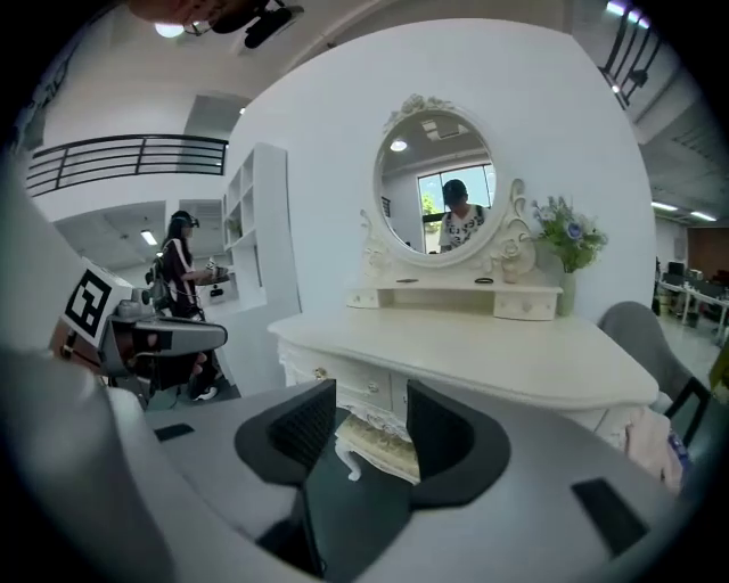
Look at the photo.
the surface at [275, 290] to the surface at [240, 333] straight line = 341 millimeters
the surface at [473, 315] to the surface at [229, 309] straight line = 1356 millimeters
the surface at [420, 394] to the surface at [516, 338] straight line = 346 millimeters
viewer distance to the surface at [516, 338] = 286 millimeters
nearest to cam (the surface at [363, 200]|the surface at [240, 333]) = the surface at [363, 200]
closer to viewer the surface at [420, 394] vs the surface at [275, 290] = the surface at [420, 394]
